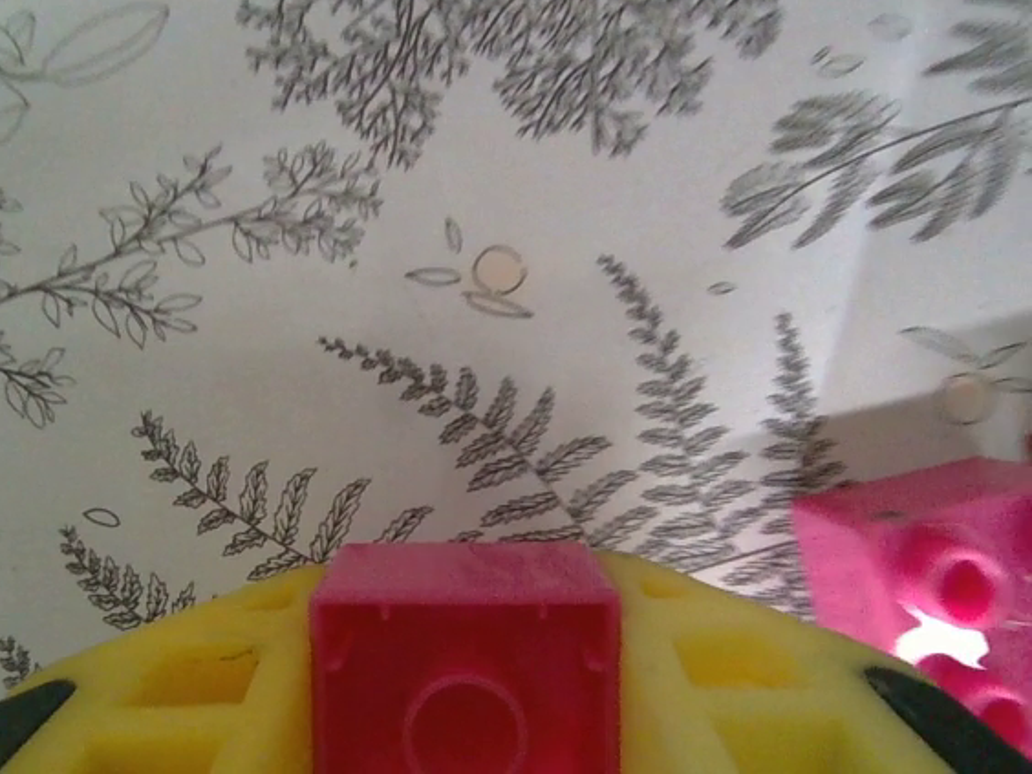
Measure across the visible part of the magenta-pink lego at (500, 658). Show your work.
True size ≈ 2.9 cm
Edge pixels: (313, 658), (619, 658)
Size in the image = 619 − 313 = 306 px
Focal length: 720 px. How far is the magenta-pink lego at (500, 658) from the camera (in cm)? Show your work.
Depth = focal length × true size / size in the image = 720 × 2.9 / 306 = 6.8 cm
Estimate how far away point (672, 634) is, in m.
0.07
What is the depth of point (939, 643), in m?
0.08
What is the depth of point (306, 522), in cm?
10.4
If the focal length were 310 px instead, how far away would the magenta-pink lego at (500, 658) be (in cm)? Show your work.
Depth = focal length × true size / size in the image = 310 × 2.9 / 306 = 2.9 cm
